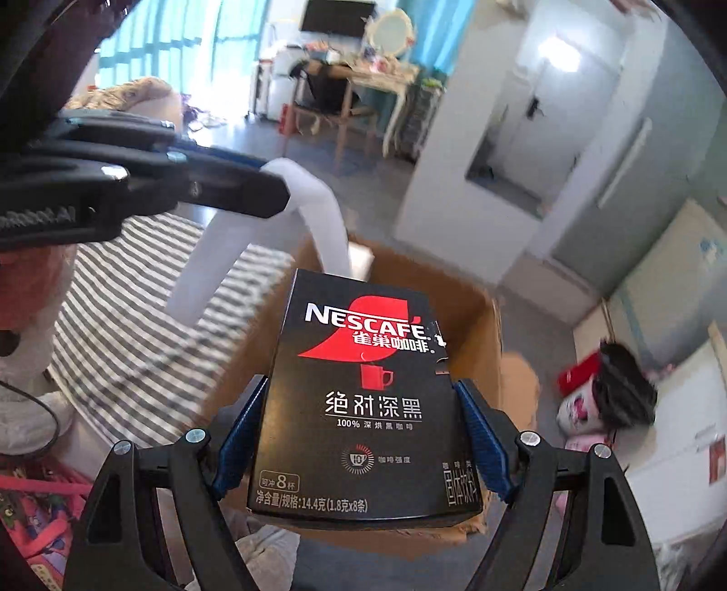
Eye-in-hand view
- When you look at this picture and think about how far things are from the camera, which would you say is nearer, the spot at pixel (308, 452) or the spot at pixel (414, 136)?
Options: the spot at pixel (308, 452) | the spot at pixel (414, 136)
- the spot at pixel (308, 452)
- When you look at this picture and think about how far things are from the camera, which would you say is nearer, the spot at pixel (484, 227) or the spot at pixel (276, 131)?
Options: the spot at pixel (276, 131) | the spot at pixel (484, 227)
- the spot at pixel (484, 227)
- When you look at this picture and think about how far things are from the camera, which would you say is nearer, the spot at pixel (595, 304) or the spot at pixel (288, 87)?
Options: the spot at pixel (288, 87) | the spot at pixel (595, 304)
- the spot at pixel (595, 304)
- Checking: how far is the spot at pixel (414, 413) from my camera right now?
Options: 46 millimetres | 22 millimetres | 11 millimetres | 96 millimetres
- 96 millimetres
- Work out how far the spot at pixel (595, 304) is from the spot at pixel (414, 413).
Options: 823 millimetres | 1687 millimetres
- 1687 millimetres
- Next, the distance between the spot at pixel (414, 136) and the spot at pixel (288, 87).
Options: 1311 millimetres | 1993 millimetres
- 1311 millimetres
